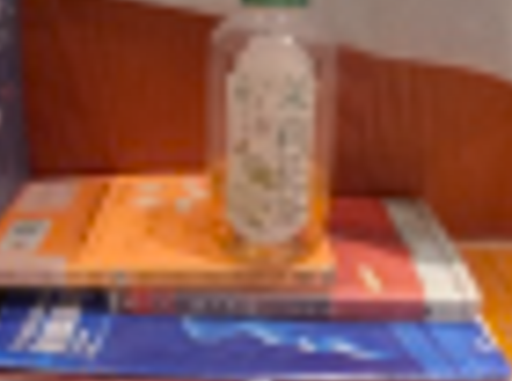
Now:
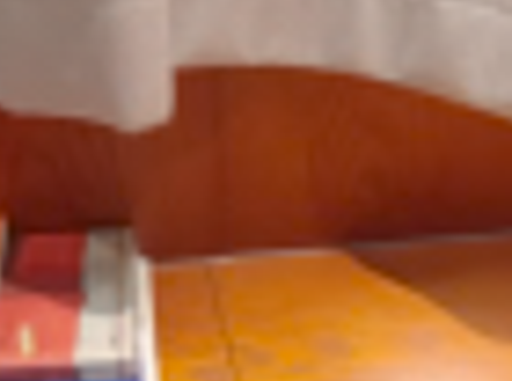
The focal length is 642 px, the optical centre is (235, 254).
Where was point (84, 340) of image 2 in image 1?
[427, 283]
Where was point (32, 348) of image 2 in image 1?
[378, 284]
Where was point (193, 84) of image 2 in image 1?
hidden
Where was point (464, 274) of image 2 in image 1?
out of view
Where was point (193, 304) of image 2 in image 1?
[481, 276]
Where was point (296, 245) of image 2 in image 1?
out of view
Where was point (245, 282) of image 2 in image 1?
out of view
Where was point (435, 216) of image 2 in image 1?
out of view
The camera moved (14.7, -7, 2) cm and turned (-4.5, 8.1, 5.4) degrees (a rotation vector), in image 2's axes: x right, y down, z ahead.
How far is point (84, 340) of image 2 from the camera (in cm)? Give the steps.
In image 1: (427, 283)
Lens distortion: too large to triangulate
Estimated depth ≈ 36.0 cm
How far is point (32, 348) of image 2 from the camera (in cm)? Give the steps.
In image 1: (378, 284)
Lens distortion: too large to triangulate
Estimated depth ≈ 35.3 cm
